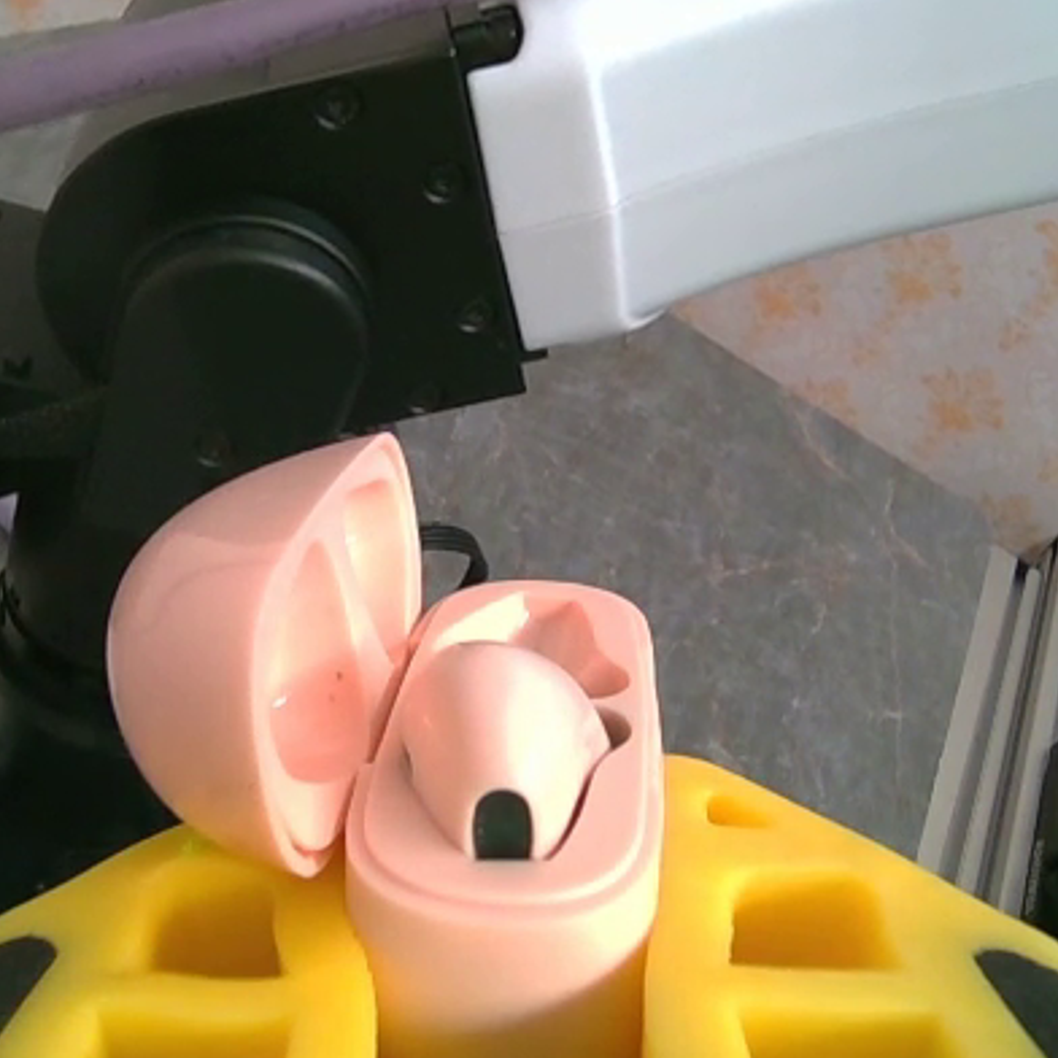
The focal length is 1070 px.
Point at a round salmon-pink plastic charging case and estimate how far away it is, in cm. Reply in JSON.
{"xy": [508, 889], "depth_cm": 6.5}
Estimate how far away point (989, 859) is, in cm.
47.8
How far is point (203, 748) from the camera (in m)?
0.072
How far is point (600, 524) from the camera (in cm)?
53.9
